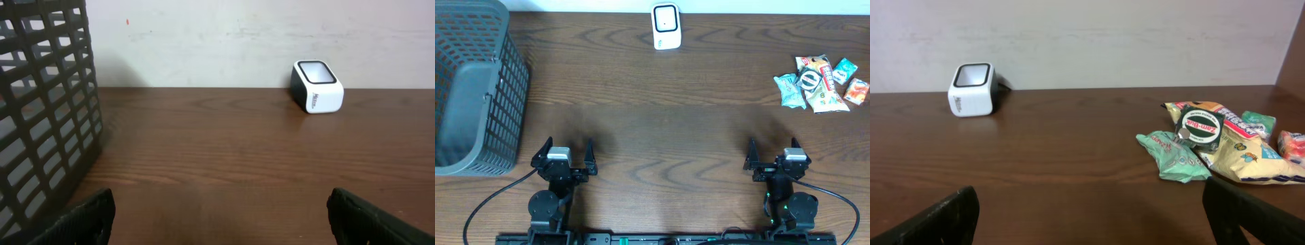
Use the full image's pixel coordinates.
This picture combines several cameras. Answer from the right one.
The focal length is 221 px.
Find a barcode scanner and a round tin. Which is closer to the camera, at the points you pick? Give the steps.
Barcode scanner: at (972, 89), depth: about 46.9 cm
Round tin: at (1199, 127), depth: about 34.2 cm
Depths: 34.2 < 46.9
Closer: round tin
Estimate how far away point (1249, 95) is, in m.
0.57
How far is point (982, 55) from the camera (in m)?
0.57
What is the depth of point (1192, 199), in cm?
29.4
